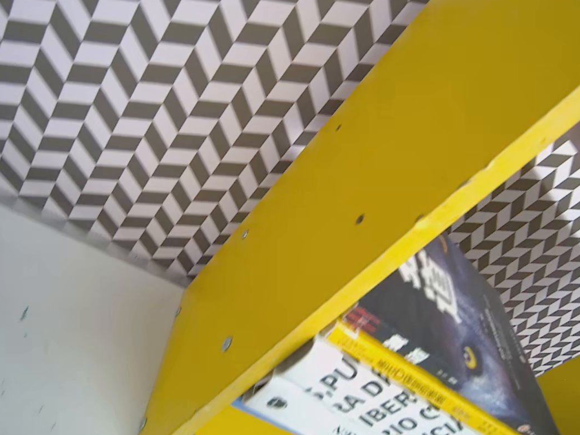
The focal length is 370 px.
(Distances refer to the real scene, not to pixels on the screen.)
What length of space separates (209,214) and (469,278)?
0.286m

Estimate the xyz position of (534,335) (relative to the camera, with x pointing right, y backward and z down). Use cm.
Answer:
(44.0, -67.2, 19.9)

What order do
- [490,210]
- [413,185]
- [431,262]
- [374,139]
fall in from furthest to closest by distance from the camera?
1. [490,210]
2. [431,262]
3. [374,139]
4. [413,185]

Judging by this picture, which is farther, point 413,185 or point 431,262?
point 431,262

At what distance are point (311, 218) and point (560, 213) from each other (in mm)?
425

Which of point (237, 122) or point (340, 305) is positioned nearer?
point (340, 305)

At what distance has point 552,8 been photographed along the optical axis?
7.05 inches

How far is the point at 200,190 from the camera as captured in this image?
426 millimetres

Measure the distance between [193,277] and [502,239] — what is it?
43.3 cm

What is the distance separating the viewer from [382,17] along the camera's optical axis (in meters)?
0.341

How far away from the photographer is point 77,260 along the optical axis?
38.6cm

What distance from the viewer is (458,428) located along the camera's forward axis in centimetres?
23.7

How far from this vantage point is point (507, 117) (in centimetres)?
16.3

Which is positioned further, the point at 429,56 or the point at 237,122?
the point at 237,122

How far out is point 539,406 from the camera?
277 mm

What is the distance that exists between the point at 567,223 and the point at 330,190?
0.435 m

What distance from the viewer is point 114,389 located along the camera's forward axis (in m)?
0.324

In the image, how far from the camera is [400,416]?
0.232 metres

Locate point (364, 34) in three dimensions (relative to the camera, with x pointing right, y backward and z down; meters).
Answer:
(0.068, -0.348, -0.155)

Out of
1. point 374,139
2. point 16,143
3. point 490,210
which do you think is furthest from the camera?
point 490,210

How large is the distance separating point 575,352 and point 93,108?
2.938 feet

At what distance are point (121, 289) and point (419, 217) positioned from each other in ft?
1.124

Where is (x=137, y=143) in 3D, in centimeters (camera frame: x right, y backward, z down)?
(-15.7, -38.4, -7.0)
